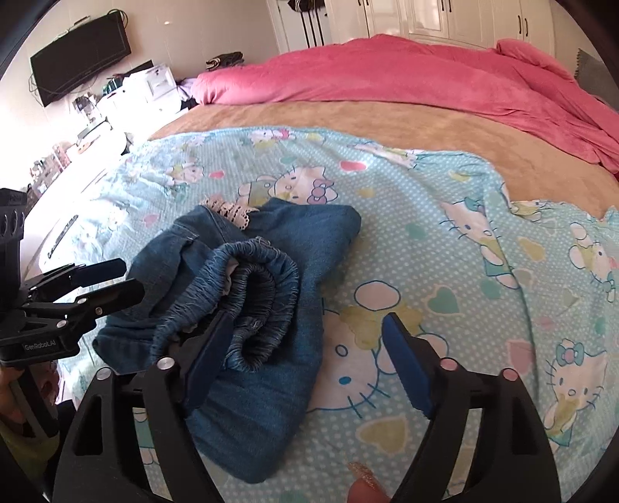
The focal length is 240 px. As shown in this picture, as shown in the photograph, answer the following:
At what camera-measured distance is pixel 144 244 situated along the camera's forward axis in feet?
0.92

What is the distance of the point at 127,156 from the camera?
0.60 meters

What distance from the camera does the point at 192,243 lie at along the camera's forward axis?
17.8 cm

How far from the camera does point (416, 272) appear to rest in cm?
18.1

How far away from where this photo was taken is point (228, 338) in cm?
10.2

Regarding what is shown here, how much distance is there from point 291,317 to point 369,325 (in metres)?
0.06

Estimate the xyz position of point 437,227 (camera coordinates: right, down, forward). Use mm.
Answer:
(127, -26, 206)

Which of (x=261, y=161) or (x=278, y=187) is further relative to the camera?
(x=261, y=161)

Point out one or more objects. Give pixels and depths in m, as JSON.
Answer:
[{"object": "gathered waistband", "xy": [251, 294], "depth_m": 0.156}]

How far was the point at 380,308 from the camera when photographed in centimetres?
16.9

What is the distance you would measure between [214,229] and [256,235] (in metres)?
0.04

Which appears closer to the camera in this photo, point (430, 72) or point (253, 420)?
point (253, 420)

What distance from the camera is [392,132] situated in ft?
1.13

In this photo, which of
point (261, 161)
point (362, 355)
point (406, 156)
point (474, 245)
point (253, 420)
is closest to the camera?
point (253, 420)

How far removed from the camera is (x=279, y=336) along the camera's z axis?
143 millimetres

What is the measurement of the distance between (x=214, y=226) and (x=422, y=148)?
1.016ft

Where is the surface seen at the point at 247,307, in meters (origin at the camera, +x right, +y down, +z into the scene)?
(-0.040, 0.035, 0.153)

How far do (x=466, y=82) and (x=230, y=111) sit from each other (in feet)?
2.18
